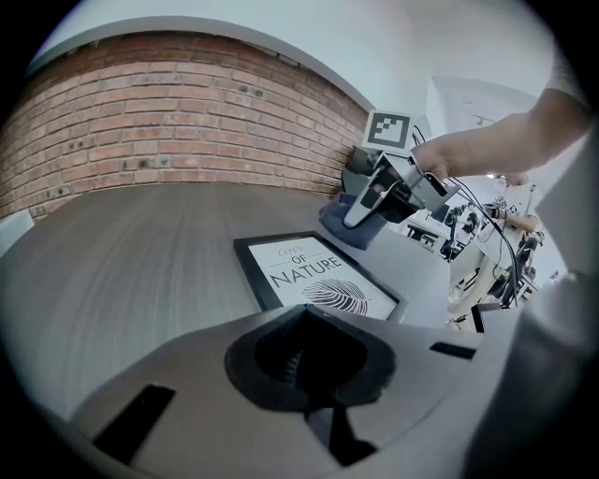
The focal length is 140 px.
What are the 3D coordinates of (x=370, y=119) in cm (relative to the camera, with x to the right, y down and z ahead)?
(9.5, -16.6, 15.3)

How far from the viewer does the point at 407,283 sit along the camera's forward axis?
0.199 m

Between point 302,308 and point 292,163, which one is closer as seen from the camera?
point 302,308

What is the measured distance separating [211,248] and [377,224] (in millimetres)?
251

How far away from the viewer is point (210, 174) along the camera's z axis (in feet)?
1.746

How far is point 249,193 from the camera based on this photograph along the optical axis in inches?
19.81

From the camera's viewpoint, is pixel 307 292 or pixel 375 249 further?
pixel 375 249

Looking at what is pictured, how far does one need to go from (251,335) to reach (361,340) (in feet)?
0.184

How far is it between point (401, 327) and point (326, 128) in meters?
0.973

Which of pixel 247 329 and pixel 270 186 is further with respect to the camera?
pixel 270 186

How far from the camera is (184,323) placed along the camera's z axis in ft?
0.279

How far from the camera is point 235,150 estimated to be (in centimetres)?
54.4

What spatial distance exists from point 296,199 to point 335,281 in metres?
0.448

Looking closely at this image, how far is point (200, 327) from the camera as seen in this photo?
0.286 feet

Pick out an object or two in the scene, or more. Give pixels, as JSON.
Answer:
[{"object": "brick wall", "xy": [168, 121]}]

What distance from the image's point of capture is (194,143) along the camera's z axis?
17.09 inches

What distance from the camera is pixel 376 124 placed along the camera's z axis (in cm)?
15.1

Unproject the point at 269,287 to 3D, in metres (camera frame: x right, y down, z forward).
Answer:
(-0.033, 0.052, 0.137)
